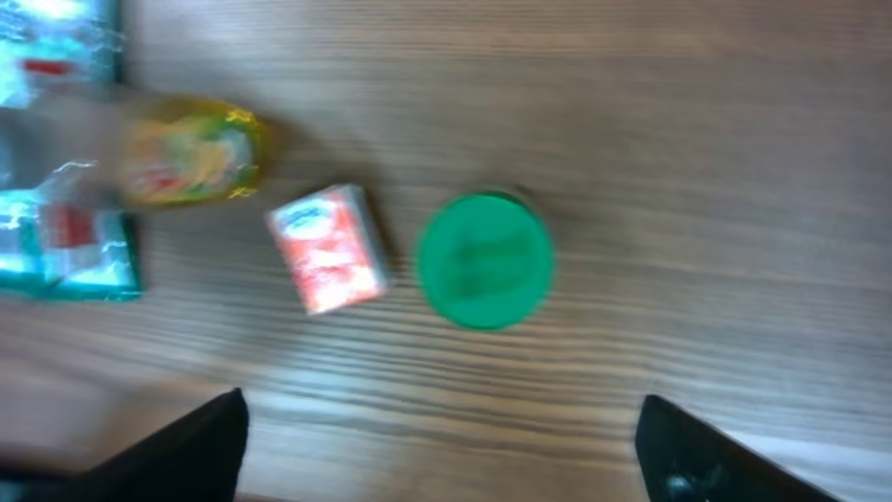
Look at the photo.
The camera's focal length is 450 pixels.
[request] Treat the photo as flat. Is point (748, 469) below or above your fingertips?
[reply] Point (748, 469) appears below the fingertips in the photo.
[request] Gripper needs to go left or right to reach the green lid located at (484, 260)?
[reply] That's right.
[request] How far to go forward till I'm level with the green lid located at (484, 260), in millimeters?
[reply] I'd say 119 millimeters.
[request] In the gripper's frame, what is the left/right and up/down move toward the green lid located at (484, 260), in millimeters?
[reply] Shift 19 millimeters to the right and 21 millimeters down.
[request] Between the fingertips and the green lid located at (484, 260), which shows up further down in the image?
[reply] In the image, the fingertips appear further down.
